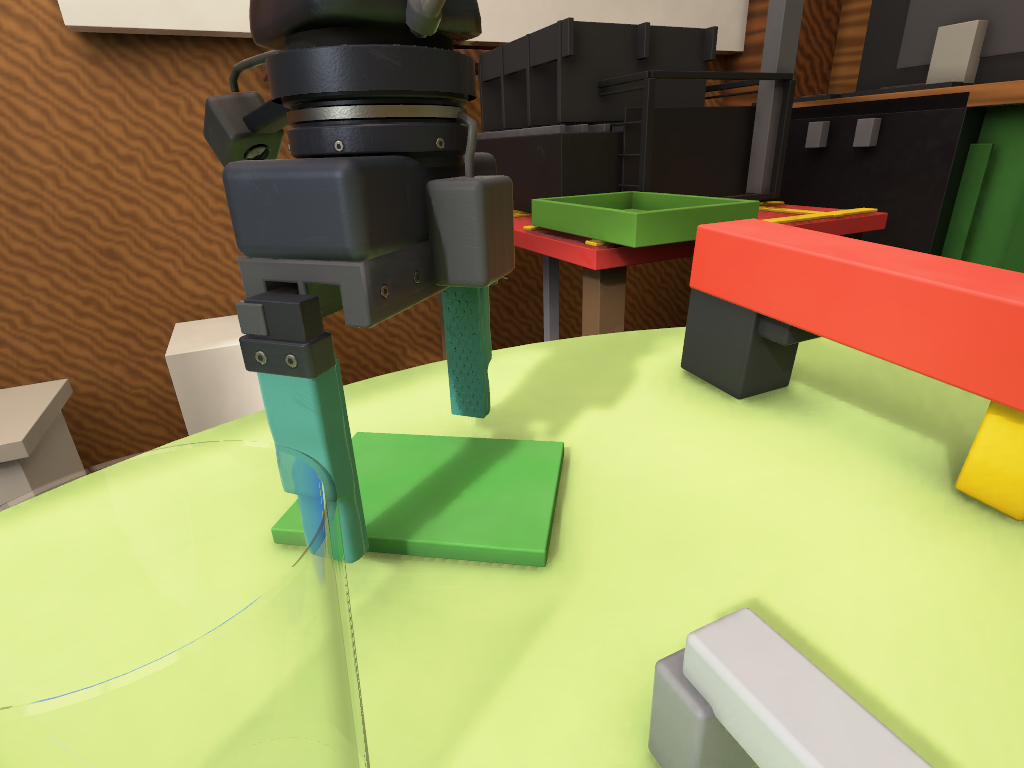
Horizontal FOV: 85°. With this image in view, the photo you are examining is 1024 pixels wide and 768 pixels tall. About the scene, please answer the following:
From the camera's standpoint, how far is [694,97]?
118.1 centimetres

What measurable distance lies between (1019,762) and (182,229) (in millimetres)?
1826

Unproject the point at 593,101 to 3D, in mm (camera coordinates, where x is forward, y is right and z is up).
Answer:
(1088, 160, 556)

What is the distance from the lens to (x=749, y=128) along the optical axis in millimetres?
1164

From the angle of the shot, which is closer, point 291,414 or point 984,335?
point 291,414

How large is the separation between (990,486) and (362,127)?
28.3 cm

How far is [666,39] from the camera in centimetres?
110.9

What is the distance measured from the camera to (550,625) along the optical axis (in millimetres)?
187

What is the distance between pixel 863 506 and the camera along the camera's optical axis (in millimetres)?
241

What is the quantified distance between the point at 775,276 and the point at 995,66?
55.41 inches

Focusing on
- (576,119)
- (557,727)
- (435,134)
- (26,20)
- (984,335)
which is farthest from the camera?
(26,20)

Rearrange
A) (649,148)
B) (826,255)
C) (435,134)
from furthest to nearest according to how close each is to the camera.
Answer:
(649,148)
(826,255)
(435,134)

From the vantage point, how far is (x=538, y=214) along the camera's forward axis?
956mm

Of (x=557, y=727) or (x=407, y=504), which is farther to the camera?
(x=407, y=504)

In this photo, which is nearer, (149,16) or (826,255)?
(826,255)

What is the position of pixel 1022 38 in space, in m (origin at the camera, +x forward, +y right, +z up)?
(1.135, 1.048, 0.709)

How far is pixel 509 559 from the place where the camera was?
0.21 metres

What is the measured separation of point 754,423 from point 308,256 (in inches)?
10.08

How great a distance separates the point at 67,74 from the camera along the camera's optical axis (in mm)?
1334

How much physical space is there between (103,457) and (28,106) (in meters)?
0.94

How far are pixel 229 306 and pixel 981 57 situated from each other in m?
1.98

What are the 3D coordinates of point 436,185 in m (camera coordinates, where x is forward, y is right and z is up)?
(0.184, -0.025, 0.066)

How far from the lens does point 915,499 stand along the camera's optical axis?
244 mm
